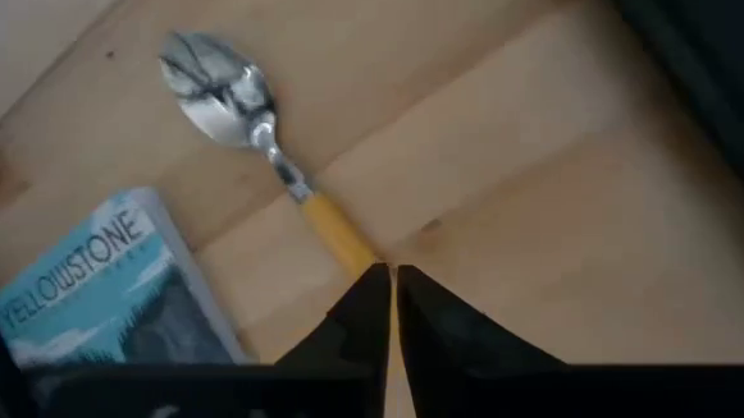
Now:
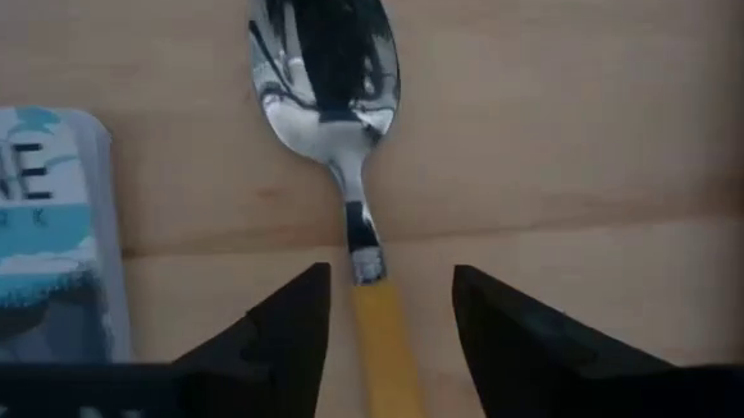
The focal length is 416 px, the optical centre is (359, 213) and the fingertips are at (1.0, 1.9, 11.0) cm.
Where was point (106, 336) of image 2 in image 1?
[196, 298]
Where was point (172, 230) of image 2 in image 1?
[209, 223]
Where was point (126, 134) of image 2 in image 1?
[160, 185]
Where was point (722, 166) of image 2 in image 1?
out of view
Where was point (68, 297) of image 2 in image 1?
[170, 283]
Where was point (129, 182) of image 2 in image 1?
[173, 209]
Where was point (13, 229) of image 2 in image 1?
[136, 258]
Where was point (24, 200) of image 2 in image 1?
[132, 241]
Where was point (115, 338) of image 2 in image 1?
[199, 297]
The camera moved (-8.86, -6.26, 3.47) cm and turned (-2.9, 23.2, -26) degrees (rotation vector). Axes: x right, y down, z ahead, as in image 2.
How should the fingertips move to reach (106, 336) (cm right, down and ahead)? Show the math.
Same point in image 1: (196, 298)
Lens distortion: small
Corrected for the turn = (196, 298) rotated by (2.9, -23.2, 26) degrees = (-69, 149)
Shift in y = 149 − 336 = -187 px
Pixels from centre = 149 − 213 = -64 px
Depth = (focal length × move down − pixels from centre × move ahead) ÷ shift = (416 × (-6.26) − (-64) × 3.47) ÷ (-187) = (-2604.16 − (-222.08)) ÷ (-187) = -2382.08 ÷ (-187) = 12.7 cm
Right of the camera = (x − centre x) × depth ÷ focal length = (106 − 359) × 12.7 ÷ 416 = -7.7 cm
Down from the camera = (y − centre y) × depth ÷ focal length = (336 − 213) × 12.7 ÷ 416 = 3.8 cm
From the fingertips = (right, down, depth) − fingertips = (-7.7, 3.8, 12.7) − (1.0, 1.9, 11.0) = (-8.7, 1.9, 1.7) cm
Between the fingers? no
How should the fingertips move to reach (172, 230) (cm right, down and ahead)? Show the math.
Same point in image 1: (209, 223)
Lens distortion: small
Corrected for the turn = (209, 223) rotated by (2.9, -23.2, 26) degrees = (-3, 71)
Shift in x = -3 − 172 = -175 px
Pixels from centre = -3 − 359 = -362 px
Depth = (focal length × move right − pixels from centre × move ahead) ÷ shift = (416 × (-8.86) − (-362) × 3.47) ÷ (-175) = (-3685.76 − (-1256.14)) ÷ (-175) = -2429.62 ÷ (-175) = 13.9 cm
Right of the camera = (x − centre x) × depth ÷ focal length = (172 − 359) × 13.9 ÷ 416 = -6.2 cm
Down from the camera = (y − centre y) × depth ÷ focal length = (230 − 213) × 13.9 ÷ 416 = 0.6 cm
From the fingertips = (right, down, depth) − fingertips = (-6.2, 0.6, 13.9) − (1.0, 1.9, 11.0) = (-7.2, -1.3, 2.9) cm
Between the fingers? no
